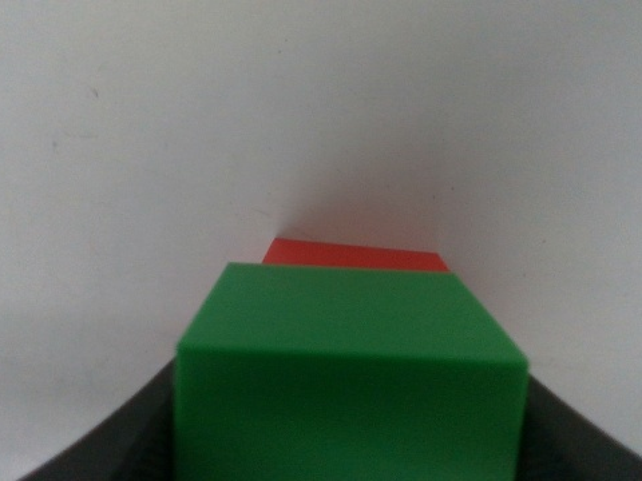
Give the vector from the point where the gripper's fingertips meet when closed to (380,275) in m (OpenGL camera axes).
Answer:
(0.010, 0.025, -0.004)

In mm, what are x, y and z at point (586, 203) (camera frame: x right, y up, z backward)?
(75, 10, -174)

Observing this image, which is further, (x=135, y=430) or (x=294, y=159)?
(x=294, y=159)

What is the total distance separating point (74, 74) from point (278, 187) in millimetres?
66

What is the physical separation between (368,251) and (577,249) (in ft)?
0.195

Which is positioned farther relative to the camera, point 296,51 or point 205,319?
point 296,51

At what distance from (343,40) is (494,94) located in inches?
1.74

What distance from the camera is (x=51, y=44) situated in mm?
168

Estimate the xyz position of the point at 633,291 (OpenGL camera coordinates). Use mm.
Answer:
(90, -15, -179)

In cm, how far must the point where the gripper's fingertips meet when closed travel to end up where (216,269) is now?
7.2

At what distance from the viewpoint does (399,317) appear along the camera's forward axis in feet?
0.322

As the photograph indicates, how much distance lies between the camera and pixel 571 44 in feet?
0.549

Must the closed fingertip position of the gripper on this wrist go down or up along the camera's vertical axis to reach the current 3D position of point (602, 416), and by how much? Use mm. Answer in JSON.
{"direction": "down", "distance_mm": 20}

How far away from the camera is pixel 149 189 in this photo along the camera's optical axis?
174 millimetres

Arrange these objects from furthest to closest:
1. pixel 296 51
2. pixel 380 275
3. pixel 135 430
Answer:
pixel 296 51, pixel 380 275, pixel 135 430

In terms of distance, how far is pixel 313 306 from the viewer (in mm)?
101

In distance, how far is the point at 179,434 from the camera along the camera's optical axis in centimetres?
8.3

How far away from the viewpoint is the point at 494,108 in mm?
170

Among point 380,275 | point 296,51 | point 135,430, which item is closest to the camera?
point 135,430

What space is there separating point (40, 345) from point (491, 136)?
0.147 metres

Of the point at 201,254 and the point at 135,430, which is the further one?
the point at 201,254

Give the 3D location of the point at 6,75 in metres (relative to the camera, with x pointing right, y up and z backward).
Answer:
(-0.089, 0.047, -0.169)

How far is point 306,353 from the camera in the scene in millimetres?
81

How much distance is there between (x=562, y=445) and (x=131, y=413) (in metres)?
0.062

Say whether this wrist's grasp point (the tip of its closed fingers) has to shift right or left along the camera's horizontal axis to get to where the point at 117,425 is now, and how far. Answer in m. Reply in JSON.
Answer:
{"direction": "left", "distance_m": 0.032}

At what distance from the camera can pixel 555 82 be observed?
169 millimetres

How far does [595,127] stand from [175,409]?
0.141 m
